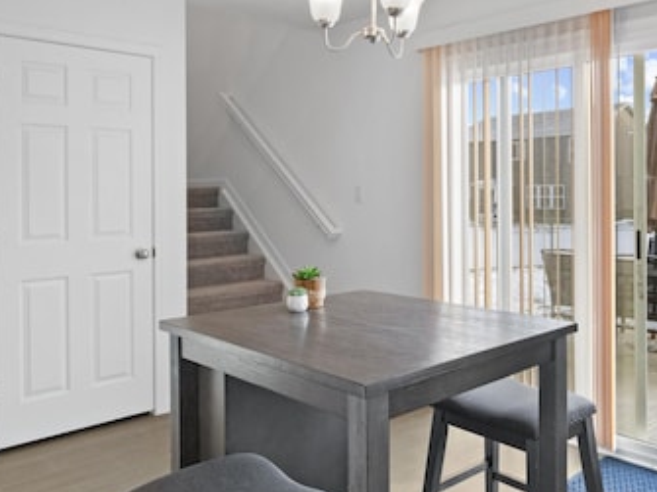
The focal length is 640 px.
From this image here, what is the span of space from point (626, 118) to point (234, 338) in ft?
7.08

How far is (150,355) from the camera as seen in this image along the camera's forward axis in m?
4.01

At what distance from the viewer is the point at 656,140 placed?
10.8 feet

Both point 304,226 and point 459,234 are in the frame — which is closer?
point 459,234

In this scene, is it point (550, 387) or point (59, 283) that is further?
point (59, 283)

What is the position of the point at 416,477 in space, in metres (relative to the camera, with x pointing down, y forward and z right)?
(1.04, 2.91, 0.41)

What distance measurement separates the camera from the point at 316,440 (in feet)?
7.13

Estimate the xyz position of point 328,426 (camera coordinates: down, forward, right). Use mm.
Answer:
(595, 2194, 11)

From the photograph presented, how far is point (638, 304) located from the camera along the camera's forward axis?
288 cm

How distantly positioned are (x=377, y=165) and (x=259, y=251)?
4.85 ft

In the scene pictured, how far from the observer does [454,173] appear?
3592mm

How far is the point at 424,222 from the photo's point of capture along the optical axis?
384 cm

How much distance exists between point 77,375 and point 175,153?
1337mm

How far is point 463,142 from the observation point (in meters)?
3.54

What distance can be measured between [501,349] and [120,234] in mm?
2831

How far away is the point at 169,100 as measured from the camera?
4.00 meters

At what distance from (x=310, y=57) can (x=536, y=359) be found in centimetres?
350

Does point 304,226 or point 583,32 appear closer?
point 583,32

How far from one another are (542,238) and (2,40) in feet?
9.37

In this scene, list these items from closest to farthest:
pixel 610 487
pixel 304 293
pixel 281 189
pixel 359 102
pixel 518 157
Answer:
pixel 304 293, pixel 610 487, pixel 518 157, pixel 359 102, pixel 281 189

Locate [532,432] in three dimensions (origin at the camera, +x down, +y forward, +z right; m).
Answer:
(0.54, 1.80, 0.59)

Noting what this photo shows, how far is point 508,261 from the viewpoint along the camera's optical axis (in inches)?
131

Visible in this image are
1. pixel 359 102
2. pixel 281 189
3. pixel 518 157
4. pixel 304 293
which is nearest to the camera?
pixel 304 293
